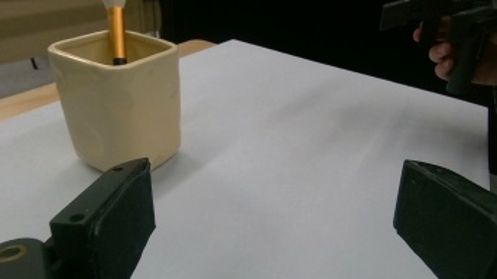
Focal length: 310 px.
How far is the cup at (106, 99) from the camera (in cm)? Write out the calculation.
Real size ~ 9.8 cm
Edges: (61, 101), (179, 98)
Apparent size = sqrt((179 - 61)**2 + (101 - 98)**2) = 118 px
Distance from the camera = focal length * real size / apparent size = 310 * 9.8 / 118 = 25.7 cm
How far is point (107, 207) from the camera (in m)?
0.066
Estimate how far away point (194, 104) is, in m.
0.432
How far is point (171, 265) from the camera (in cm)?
23.0
